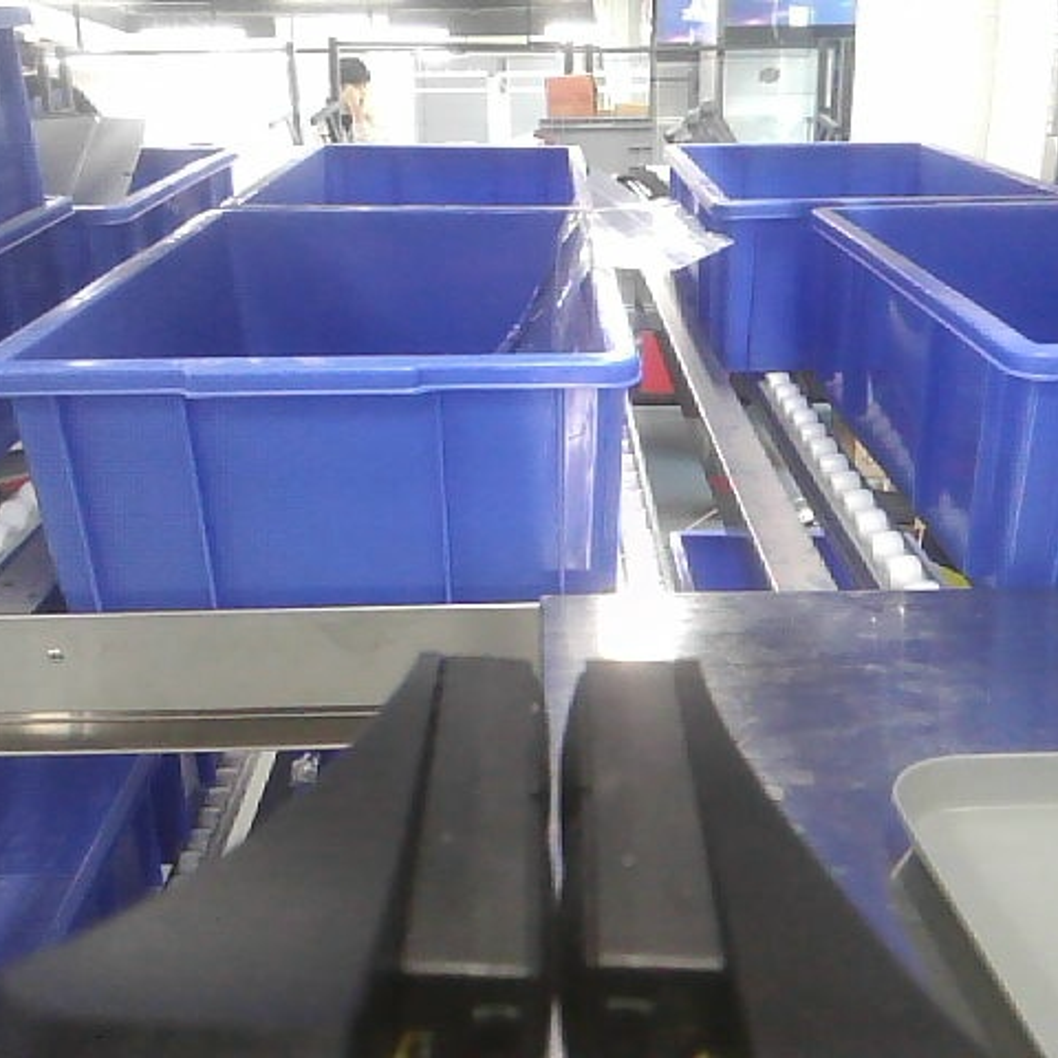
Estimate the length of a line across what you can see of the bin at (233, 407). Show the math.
Real size ≈ 31.5 cm
Endpoints: (17, 413), (625, 398)
Size in the image = √((625 - 17)² + (413 - 398)²) = 608 px
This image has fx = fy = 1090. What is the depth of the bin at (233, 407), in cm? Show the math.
Distance = focal length · real size / size in the image = 1090 · 31.5 / 608 = 56.5 cm
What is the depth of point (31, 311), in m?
0.89
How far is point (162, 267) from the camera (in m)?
0.81
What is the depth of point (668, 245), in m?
0.78
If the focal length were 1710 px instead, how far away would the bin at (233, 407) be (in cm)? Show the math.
Distance = focal length · real size / size in the image = 1710 · 31.5 / 608 = 88.6 cm
